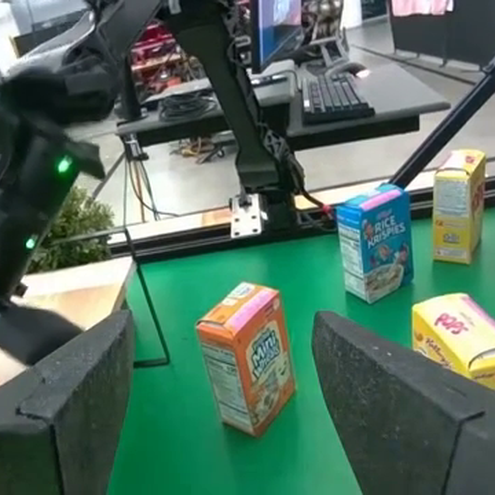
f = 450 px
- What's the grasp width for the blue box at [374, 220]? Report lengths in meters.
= 0.081
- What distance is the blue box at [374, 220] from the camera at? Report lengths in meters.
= 0.492
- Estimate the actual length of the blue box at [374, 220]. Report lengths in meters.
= 0.130
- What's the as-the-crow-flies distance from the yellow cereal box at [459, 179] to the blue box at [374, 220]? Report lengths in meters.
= 0.117
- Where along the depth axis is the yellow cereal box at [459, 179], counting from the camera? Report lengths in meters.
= 0.507
